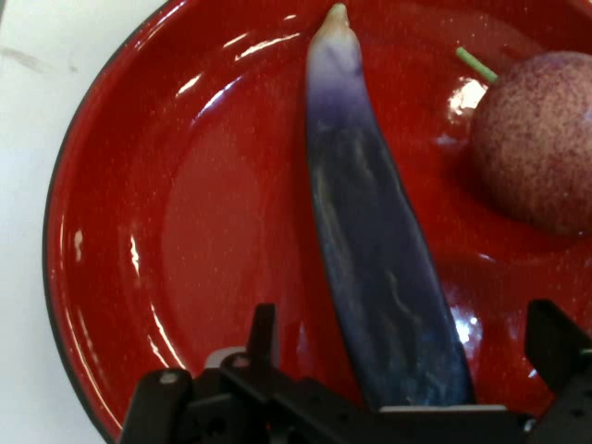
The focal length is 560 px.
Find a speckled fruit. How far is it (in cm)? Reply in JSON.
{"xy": [531, 136], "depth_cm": 18.4}
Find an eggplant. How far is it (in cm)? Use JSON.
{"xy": [405, 351], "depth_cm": 17.9}
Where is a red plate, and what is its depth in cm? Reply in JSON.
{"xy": [179, 226], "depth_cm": 24.3}
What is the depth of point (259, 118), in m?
0.26
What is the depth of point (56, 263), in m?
0.21
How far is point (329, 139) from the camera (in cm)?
20.9
